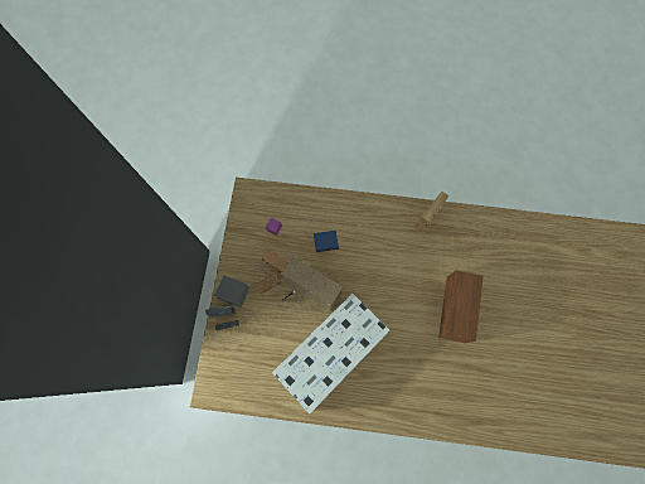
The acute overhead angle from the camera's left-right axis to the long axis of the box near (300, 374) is 44°.
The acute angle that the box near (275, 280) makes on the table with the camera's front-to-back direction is 61°.
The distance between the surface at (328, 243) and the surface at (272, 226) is 137 mm.
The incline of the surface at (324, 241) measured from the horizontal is 1°.
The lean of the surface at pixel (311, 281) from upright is 89°.
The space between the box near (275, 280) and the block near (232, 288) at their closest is 14 mm.
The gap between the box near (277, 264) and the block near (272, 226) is 41 mm.
